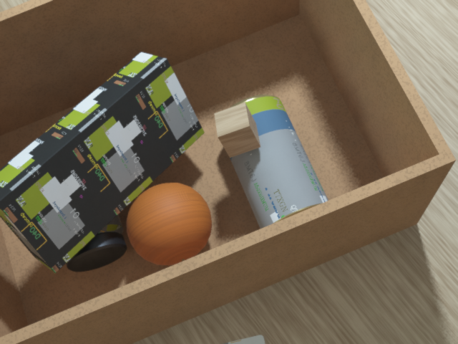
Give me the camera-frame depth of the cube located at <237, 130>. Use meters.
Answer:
Maybe 0.561 m.
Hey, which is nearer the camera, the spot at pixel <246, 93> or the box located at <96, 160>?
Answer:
The box located at <96, 160> is the nearer one.
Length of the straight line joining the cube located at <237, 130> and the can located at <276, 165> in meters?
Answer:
~0.051 m
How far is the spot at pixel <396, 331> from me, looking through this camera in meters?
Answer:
It's roughly 0.593 m from the lens.
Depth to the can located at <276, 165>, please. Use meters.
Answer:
Depth: 0.583 m.
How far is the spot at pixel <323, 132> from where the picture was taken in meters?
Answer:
Estimated at 0.660 m.
